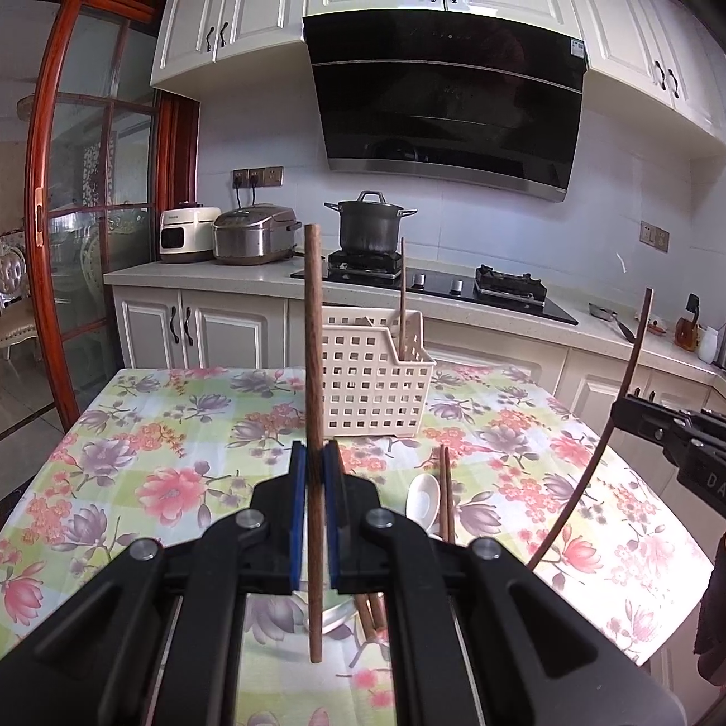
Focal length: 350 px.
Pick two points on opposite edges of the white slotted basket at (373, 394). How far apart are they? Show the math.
True size ≈ 16.0 cm
Opposite edges: (378, 308), (378, 434)
Size in pixels = 434 − 308 = 126 px
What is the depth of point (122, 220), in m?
1.290
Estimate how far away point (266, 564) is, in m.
0.065
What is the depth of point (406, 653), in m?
0.039
